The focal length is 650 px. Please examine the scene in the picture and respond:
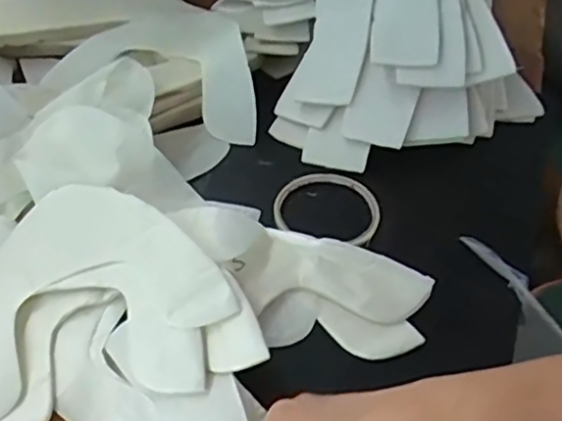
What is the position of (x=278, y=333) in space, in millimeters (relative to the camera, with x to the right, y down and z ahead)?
(-2, 84, 447)

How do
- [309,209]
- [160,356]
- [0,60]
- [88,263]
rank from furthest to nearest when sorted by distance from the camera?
1. [0,60]
2. [309,209]
3. [88,263]
4. [160,356]

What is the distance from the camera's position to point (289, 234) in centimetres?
48.0

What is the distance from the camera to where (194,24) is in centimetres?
64.4

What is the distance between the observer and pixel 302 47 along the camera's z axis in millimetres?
644

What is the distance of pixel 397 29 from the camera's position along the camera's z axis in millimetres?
574

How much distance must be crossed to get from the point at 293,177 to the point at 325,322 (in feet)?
0.514

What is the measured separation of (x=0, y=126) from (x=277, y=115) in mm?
242

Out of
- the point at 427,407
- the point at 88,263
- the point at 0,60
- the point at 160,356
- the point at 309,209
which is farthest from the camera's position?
the point at 0,60

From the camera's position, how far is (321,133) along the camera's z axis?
0.583 m

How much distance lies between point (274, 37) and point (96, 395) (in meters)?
0.380

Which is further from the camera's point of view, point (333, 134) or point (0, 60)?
point (0, 60)

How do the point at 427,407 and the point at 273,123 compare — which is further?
the point at 273,123

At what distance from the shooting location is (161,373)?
1.357 feet

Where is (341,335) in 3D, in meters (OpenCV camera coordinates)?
(0.041, 0.085, 0.447)

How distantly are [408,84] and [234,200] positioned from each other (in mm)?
175

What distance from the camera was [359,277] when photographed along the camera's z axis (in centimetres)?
46.3

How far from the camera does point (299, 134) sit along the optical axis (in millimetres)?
592

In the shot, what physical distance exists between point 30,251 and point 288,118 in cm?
25.5

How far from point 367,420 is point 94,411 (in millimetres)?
196

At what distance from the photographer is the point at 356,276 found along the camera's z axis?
463 mm

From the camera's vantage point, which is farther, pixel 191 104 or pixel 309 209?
pixel 191 104

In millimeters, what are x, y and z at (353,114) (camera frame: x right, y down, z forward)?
(63, -84, 573)
